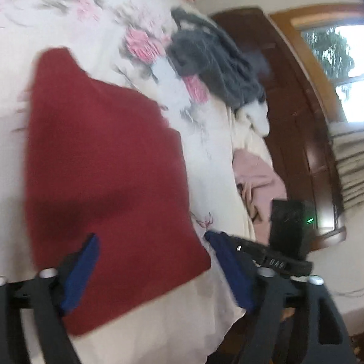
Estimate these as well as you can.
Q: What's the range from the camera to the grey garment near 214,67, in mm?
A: 535 millimetres
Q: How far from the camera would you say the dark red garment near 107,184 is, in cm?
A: 19 centimetres
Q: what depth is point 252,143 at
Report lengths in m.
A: 0.74 metres
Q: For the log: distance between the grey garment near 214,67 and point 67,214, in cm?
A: 61 centimetres
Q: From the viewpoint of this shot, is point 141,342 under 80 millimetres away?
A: no
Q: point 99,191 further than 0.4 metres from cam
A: no
